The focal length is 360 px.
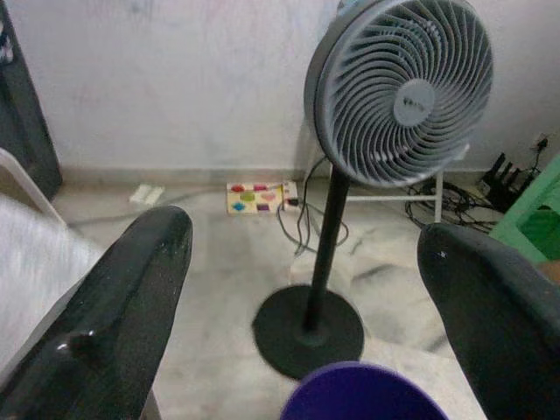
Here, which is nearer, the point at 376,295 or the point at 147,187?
the point at 376,295

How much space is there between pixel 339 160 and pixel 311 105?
0.083 m

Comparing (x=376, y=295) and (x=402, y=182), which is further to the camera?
(x=376, y=295)

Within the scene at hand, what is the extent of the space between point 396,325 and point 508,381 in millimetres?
990

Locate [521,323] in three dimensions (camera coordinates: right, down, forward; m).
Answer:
(0.042, 0.020, 0.063)

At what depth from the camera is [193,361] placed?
841 millimetres

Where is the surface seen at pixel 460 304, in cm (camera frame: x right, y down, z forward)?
(4.0, 2.1, 8.1)

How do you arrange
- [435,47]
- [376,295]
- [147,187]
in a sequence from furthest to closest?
1. [147,187]
2. [376,295]
3. [435,47]

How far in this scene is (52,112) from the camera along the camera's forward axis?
112.5cm

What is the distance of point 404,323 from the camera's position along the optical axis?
0.987 meters

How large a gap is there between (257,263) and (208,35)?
2.343ft

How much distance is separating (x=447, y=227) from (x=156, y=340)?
0.249ft

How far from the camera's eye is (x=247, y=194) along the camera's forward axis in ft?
4.391

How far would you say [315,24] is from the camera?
3.720ft

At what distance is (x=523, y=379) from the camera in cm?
6.3

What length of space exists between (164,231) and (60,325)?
3.0cm

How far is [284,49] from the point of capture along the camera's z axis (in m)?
1.157

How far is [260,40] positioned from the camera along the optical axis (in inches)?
44.36

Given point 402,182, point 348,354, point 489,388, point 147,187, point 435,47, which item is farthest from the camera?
point 147,187

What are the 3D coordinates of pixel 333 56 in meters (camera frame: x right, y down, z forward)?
(0.059, -0.184, 0.423)

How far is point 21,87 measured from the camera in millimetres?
1012

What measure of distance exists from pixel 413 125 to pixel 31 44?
1095mm
